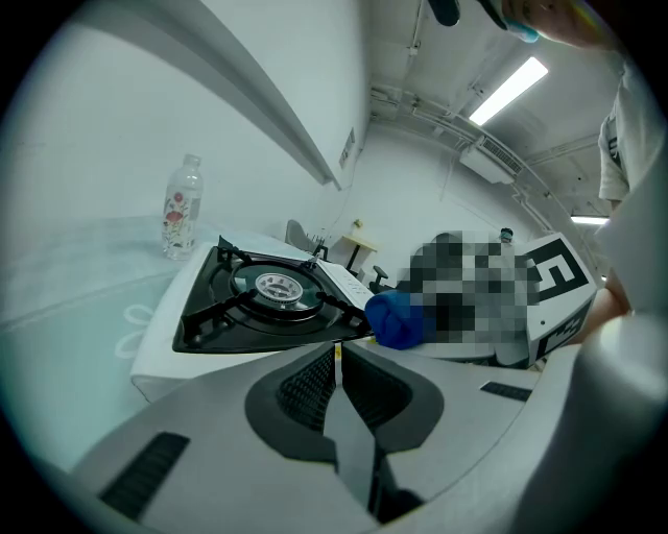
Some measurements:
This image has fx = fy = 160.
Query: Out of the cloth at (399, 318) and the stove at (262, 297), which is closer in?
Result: cloth
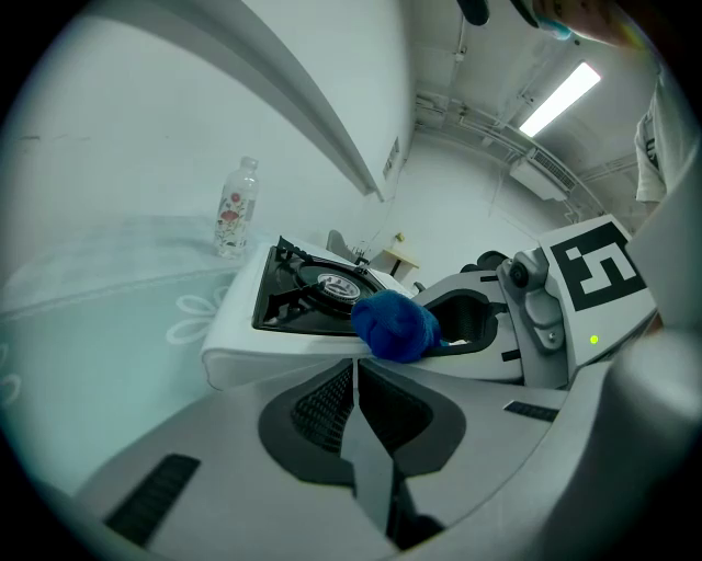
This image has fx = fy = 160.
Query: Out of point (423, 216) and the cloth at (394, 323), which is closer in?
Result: cloth at (394, 323)
